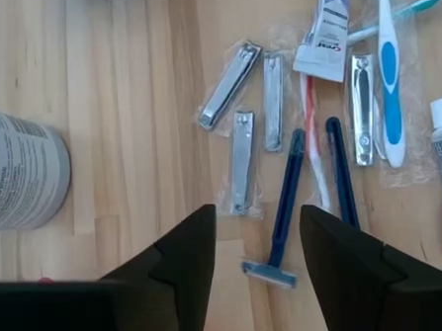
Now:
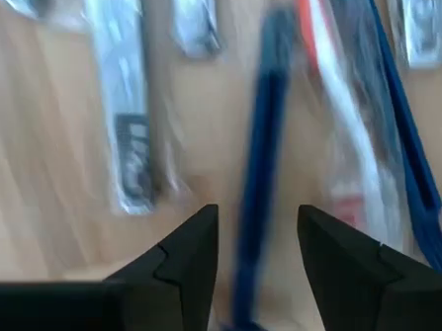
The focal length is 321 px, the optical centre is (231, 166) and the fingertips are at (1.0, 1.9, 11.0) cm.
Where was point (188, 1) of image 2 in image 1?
[271, 130]
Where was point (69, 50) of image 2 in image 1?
[220, 143]
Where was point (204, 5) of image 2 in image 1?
[277, 132]
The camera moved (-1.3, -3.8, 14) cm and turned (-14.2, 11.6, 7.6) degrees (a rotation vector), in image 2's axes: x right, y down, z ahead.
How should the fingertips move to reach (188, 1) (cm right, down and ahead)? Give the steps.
Same point in image 1: (271, 130)
Lens distortion: small
With the camera's turn undone = (271, 130) rotated by (14.2, -11.6, -7.6) degrees = (195, 45)
Parallax in y = 45 - 1 = 44 px
Pixels from centre = 45 - 166 = -121 px
Depth = (focal length * move down - pixels from centre * move ahead) / parallax = (321 * (-3.8) - (-121) * 14) / 44 = (-1219.8 - (-1694)) / 44 = 474.2 / 44 = 10.8 cm
Right of the camera = (x - centre x) * depth / focal length = (188 - 231) * 10.8 / 321 = -1.4 cm
Down from the camera = (y - centre y) * depth / focal length = (1 - 166) * 10.8 / 321 = -5.6 cm
From the fingertips = (right, down, depth) - fingertips = (-1.4, -5.6, 10.8) - (1.0, 1.9, 11.0) = (-2.4, -7.5, -0.2) cm
If I closed now, would that point be between the fingertips? no
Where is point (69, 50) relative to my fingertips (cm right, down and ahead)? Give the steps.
Same point in image 1: (220, 143)
Lens distortion: small
With the camera's turn undone = (220, 143) rotated by (14.2, -11.6, -7.6) degrees = (142, 64)
Parallax in x = 142 - 69 = 73 px
Pixels from centre = 142 - 231 = -89 px
Depth = (focal length * move right - pixels from centre * move ahead) / parallax = (321 * (-1.3) - (-89) * 14) / 73 = (-417.3 - (-1246)) / 73 = 828.7 / 73 = 11.4 cm
Right of the camera = (x - centre x) * depth / focal length = (69 - 231) * 11.4 / 321 = -5.8 cm
Down from the camera = (y - centre y) * depth / focal length = (50 - 166) * 11.4 / 321 = -4.1 cm
From the fingertips = (right, down, depth) - fingertips = (-5.8, -4.1, 11.4) - (1.0, 1.9, 11.0) = (-6.8, -6.0, 0.4) cm
If I closed now, would that point be between the fingertips? no
